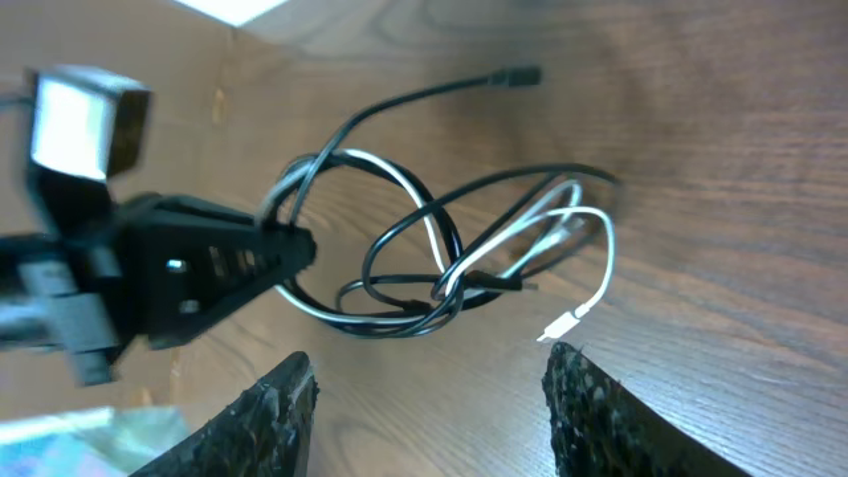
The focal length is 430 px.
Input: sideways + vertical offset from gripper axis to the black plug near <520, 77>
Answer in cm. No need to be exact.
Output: Right: 8 cm; up: 4 cm
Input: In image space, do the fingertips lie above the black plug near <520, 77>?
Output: No
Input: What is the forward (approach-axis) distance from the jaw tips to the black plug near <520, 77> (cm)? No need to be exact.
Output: 30 cm
